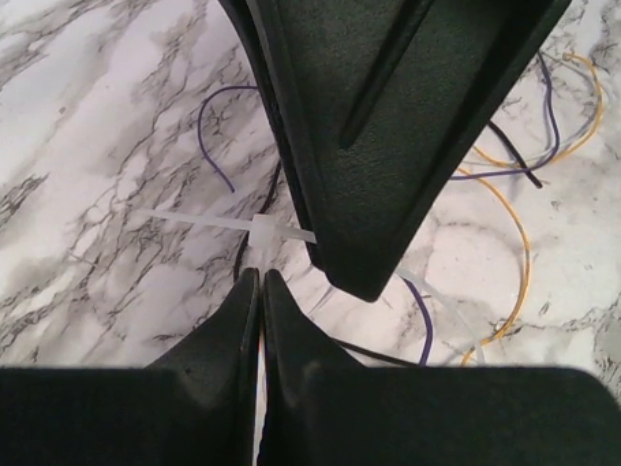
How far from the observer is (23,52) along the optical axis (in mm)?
377

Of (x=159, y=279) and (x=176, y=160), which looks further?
(x=176, y=160)

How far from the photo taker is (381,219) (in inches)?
4.68

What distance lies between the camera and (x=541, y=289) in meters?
0.248

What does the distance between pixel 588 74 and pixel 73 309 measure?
313 mm

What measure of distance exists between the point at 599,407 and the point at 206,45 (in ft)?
1.204

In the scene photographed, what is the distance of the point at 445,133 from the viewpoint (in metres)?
0.116

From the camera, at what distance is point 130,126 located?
1.067 ft

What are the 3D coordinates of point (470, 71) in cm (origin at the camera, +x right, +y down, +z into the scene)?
(3.3, -3.4, 11.3)

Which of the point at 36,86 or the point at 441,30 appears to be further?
the point at 36,86

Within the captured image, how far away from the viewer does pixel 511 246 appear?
26.1 cm

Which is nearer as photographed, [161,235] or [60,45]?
[161,235]

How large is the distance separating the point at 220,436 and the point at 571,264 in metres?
0.242

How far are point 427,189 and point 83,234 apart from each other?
0.223 m

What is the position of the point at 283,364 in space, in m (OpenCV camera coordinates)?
(-0.004, 0.020, 0.083)

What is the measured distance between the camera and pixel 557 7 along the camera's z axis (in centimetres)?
10.2

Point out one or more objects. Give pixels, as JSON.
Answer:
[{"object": "white zip tie", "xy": [221, 222]}]

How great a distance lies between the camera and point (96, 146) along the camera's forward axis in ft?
1.044
